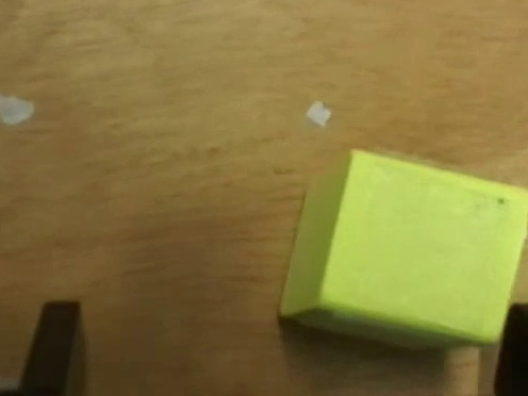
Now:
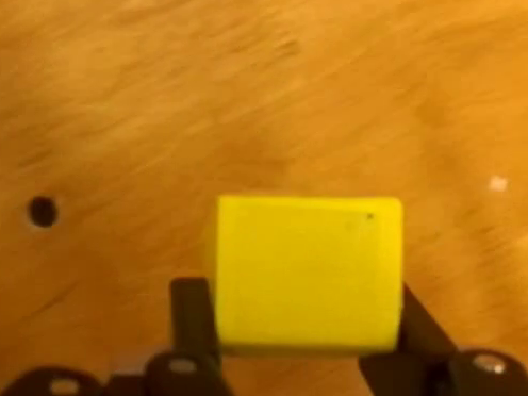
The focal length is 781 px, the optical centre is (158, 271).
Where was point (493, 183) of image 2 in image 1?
[317, 106]
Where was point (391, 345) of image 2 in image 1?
on the gripper
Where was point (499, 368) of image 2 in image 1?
on the gripper
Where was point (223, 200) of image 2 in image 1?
moved
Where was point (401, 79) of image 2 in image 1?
out of view
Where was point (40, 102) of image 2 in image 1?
out of view
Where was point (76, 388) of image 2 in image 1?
on the gripper
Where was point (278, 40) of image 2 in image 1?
out of view
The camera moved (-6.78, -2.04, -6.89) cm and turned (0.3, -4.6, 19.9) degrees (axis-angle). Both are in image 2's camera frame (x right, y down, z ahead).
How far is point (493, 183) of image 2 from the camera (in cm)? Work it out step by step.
Same point in image 1: (317, 106)
Lens distortion: small
With the camera's turn undone = (317, 106) rotated by (-0.3, 4.6, -19.9) degrees = (315, 52)
Shift in x = 315 − 493 = -178 px
Pixels from centre = 315 − 158 = 157 px
Depth = (focal length × move right − pixels from centre × move ahead) ÷ shift = (781 × (-6.78) − 157 × (-6.89)) ÷ (-178) = (-5295.18 − (-1081.73)) ÷ (-178) = -4213.45 ÷ (-178) = 23.7 cm
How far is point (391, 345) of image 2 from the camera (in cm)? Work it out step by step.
Same point in image 1: it moves with the camera, so can't triangulate
Depth by eye ≈ 15.0 cm
